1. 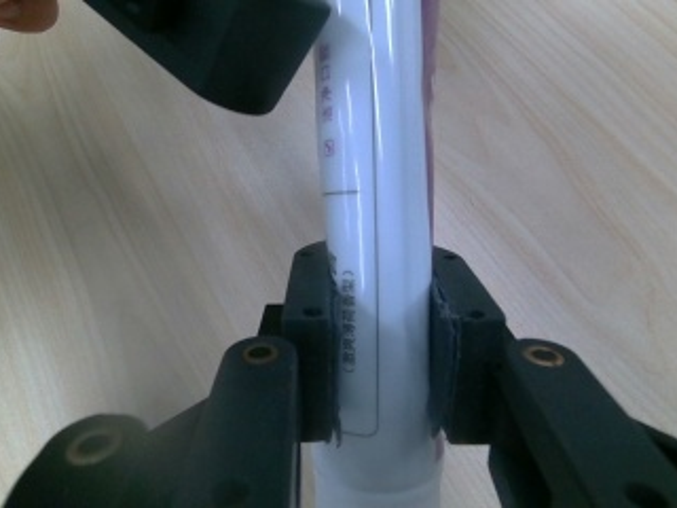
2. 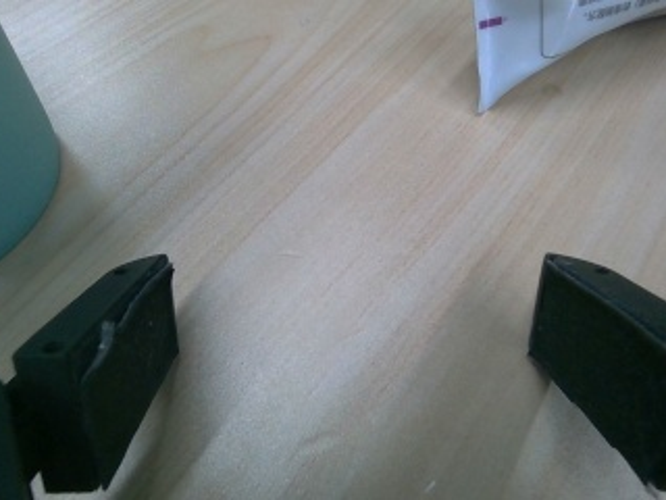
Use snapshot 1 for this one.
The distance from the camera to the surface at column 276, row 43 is 65 millimeters.
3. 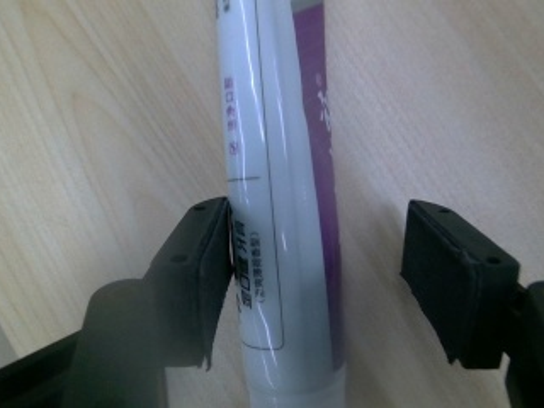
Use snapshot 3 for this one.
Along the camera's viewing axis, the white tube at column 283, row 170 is 97 millimeters out.
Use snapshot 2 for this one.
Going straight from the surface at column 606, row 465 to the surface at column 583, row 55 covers 129 millimeters.
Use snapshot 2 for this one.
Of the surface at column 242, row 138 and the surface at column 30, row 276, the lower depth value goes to the surface at column 30, row 276.
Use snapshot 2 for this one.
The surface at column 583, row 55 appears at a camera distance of 156 millimeters.
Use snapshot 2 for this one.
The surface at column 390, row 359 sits 100 millimeters from the camera.
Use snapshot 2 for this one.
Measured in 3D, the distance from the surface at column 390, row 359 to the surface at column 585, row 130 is 95 millimeters.
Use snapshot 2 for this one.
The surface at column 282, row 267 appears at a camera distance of 109 millimeters.
